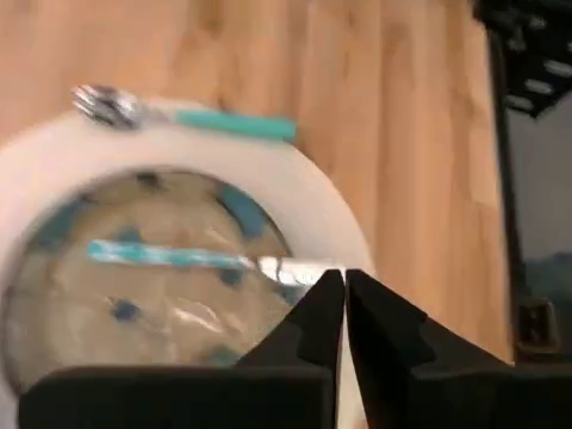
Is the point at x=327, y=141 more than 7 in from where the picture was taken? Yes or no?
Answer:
yes
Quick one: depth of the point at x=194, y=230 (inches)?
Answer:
approx. 13.0 in
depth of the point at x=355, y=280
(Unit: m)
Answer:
approx. 0.094 m
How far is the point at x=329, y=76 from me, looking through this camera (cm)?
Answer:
approx. 42.3 cm
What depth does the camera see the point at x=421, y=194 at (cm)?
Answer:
approx. 39.0 cm
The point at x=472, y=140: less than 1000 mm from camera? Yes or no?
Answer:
yes
